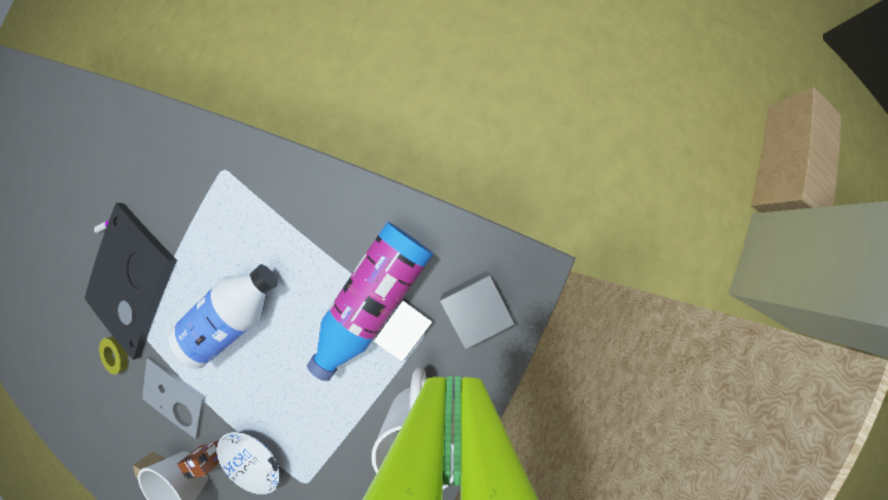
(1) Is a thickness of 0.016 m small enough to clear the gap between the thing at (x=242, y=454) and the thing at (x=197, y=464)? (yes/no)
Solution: no
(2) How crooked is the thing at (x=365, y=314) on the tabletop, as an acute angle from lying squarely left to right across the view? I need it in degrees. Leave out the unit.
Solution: 55
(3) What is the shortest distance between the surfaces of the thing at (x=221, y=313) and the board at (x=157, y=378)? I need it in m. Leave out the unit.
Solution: 0.062
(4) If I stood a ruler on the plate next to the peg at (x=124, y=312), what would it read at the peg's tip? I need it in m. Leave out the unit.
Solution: 0.008
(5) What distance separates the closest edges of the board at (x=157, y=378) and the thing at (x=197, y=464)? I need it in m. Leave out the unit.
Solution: 0.013
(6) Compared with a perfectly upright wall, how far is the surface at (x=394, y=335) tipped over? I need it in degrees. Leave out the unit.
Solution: 90
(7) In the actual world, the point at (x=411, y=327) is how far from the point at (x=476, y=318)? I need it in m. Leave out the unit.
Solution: 0.076
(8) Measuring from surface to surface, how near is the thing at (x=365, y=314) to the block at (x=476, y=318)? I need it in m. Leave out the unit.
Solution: 0.030
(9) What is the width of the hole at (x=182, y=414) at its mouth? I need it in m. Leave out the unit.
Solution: 0.038
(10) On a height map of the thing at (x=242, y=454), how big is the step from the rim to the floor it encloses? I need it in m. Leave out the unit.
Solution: 0.025
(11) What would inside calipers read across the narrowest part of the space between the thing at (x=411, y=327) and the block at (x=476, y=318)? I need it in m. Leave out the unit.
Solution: 0.021
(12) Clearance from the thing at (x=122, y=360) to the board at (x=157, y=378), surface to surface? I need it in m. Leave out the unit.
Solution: 0.047
